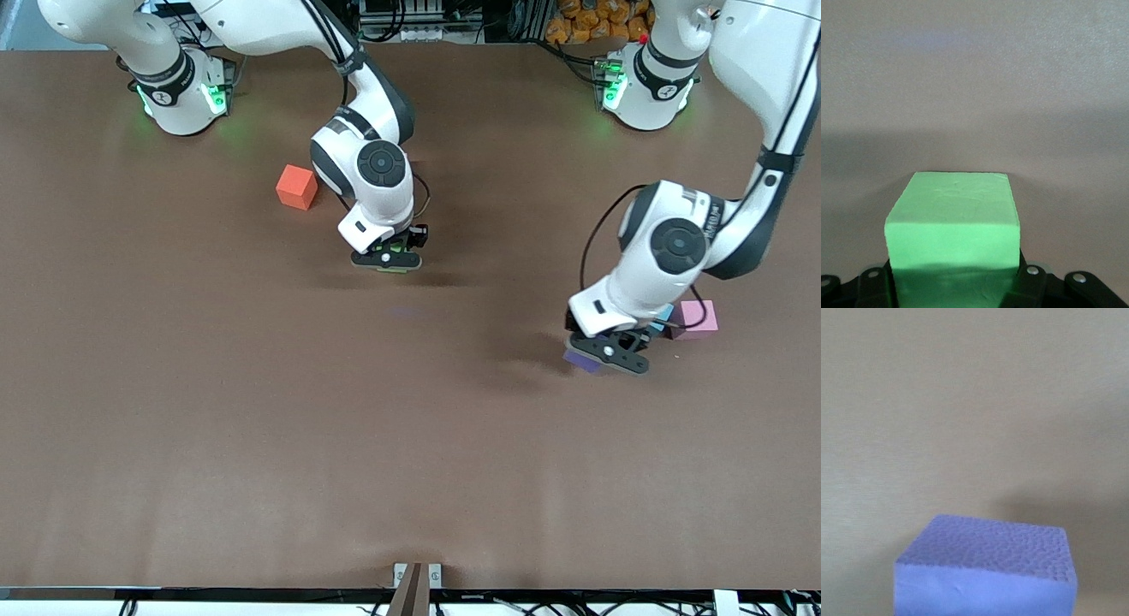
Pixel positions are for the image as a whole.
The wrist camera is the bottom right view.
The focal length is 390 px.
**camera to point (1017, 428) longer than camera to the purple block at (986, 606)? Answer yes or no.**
Yes.

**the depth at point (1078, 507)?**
~9 inches.

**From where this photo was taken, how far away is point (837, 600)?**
~10 inches.

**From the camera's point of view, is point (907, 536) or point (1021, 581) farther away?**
Point (907, 536).

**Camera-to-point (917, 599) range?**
~5 inches.

